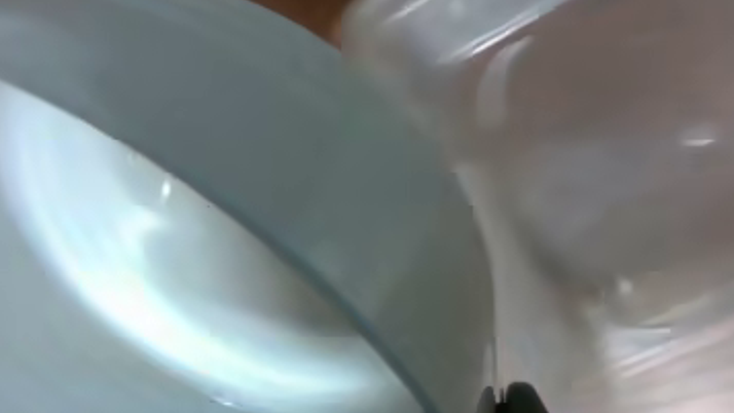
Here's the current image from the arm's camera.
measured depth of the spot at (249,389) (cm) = 13.4
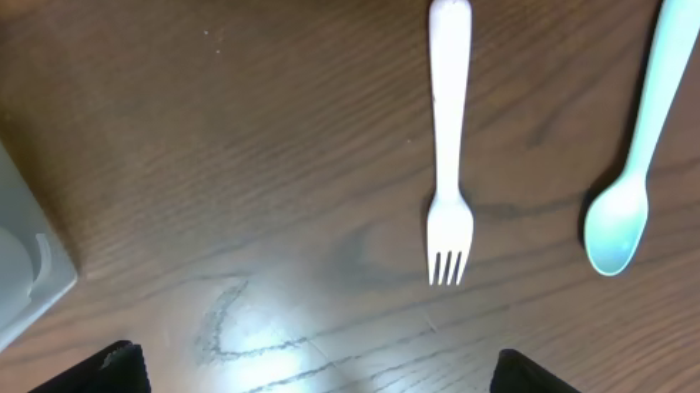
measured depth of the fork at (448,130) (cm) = 25.7
